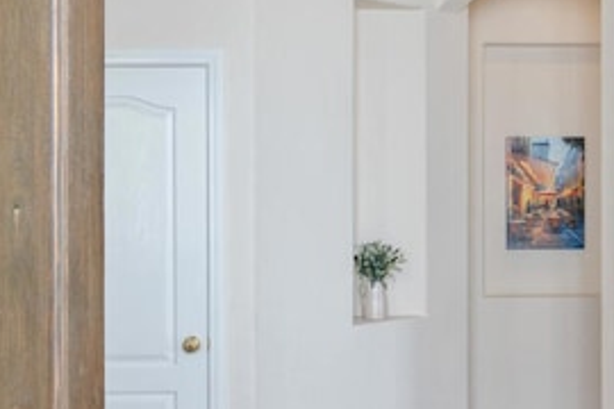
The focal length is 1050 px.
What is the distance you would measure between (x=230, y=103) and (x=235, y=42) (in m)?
0.25

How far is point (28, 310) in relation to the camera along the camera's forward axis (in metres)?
1.04

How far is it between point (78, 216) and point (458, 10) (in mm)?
4172

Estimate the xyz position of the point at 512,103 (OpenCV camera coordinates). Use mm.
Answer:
(1192, -586, 5999)

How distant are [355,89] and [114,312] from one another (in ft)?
5.09

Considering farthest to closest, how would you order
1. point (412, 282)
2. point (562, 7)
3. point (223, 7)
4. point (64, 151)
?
point (562, 7), point (412, 282), point (223, 7), point (64, 151)

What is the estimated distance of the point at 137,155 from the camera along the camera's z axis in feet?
14.1

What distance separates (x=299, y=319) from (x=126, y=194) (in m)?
0.87

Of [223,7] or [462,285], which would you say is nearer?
[223,7]

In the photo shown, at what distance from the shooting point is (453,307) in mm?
5103

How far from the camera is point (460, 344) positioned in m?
5.14

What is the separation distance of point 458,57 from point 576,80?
116cm

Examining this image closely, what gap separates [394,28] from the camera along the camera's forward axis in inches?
197

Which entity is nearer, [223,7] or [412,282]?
[223,7]

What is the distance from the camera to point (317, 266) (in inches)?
176

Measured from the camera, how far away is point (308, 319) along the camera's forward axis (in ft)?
14.5

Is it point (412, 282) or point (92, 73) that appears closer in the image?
point (92, 73)

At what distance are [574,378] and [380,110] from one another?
80.9 inches

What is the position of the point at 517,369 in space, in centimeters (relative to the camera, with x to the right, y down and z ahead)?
(120, 94, 594)

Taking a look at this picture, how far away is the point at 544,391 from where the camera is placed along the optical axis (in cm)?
592

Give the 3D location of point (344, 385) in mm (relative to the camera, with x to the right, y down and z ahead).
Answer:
(166, 781, 4568)

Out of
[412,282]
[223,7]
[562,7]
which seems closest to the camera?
[223,7]

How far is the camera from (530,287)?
5.96m
